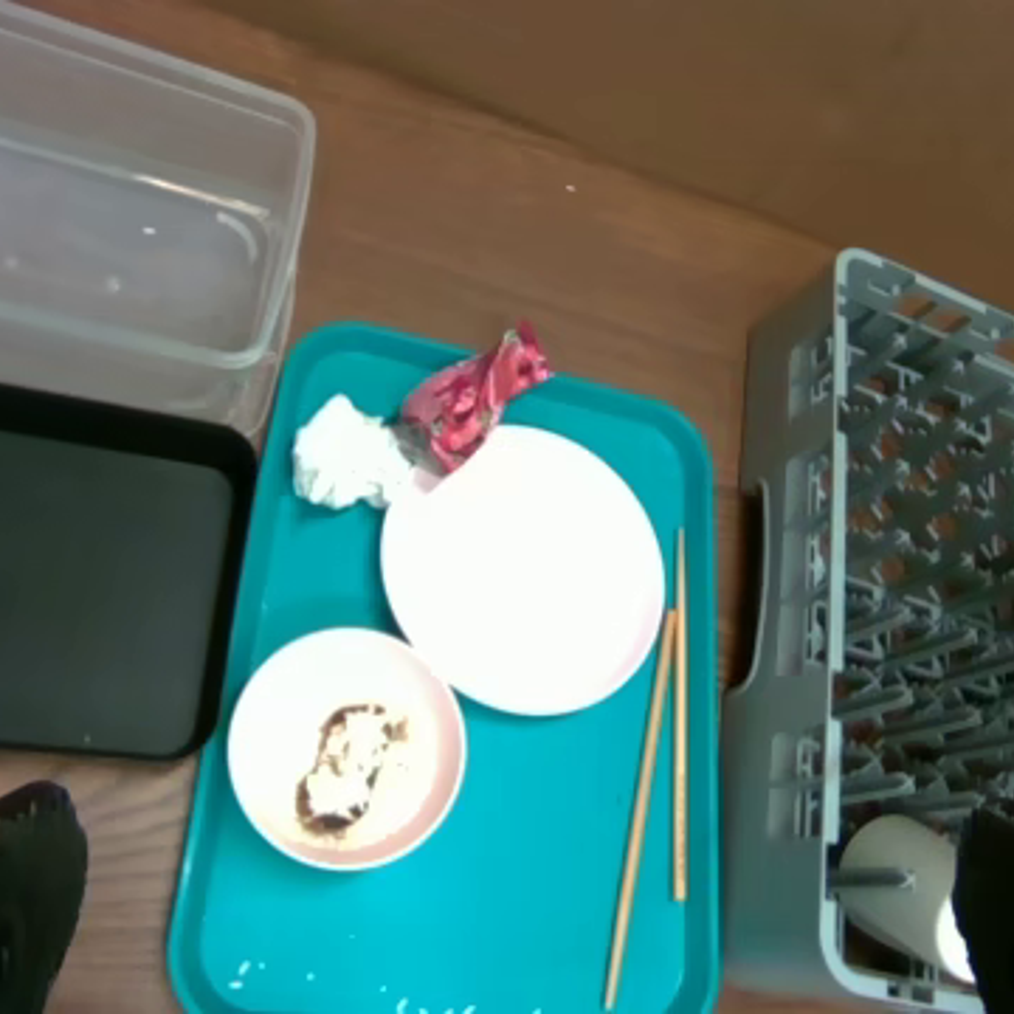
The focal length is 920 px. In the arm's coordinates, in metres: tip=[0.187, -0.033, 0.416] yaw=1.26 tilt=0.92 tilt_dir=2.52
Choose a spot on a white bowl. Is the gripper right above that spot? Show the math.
White bowl: at (342, 666)
Going straight down, the gripper lands at: (204, 882)
Error right in the picture ≈ 0.053 m
Error up in the picture ≈ 0.109 m
Picture right, in the arm's axes = (cos(yaw), sin(yaw)) = (cos(1.26), sin(1.26)) = (0.306, 0.952)
Picture up, in the arm's axes = (-sin(yaw), cos(yaw)) = (-0.952, 0.306)
Move = error right × picture right + error up × picture up = 0.053 × (0.306, 0.952) + 0.109 × (-0.952, 0.306) = (-0.088, 0.084) m
New position = tip + move = (0.187, -0.033) + (-0.088, 0.084) = (0.099, 0.051) m
Length of the move = √((-0.088)² + 0.084²) = 0.122 m
Lined up (within 0.02 m)? 0.122 ≥ 0.02, so no
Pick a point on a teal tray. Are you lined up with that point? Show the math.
Teal tray: at (460, 930)
Going straight down, the gripper lands at: (204, 882)
Error right in the picture ≈ 0.135 m
Error up in the picture ≈ -0.022 m
Picture right, in the arm's axes = (cos(yaw), sin(yaw)) = (cos(1.26), sin(1.26)) = (0.306, 0.952)
Picture up, in the arm's axes = (-sin(yaw), cos(yaw)) = (-0.952, 0.306)
Move = error right × picture right + error up × picture up = 0.135 × (0.306, 0.952) + (-0.022) × (-0.952, 0.306) = (0.062, 0.122) m
New position = tip + move = (0.187, -0.033) + (0.062, 0.122) = (0.249, 0.089) m
Length of the move = √(0.062² + 0.122²) = 0.137 m
Lined up (within 0.02 m)? 0.137 ≥ 0.02, so no
